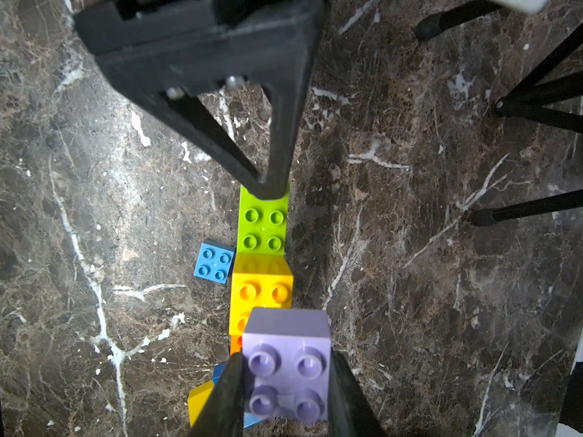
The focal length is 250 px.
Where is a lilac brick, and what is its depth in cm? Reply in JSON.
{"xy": [286, 339], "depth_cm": 8.6}
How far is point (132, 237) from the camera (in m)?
0.243
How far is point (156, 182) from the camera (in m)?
0.239
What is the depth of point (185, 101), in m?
0.089
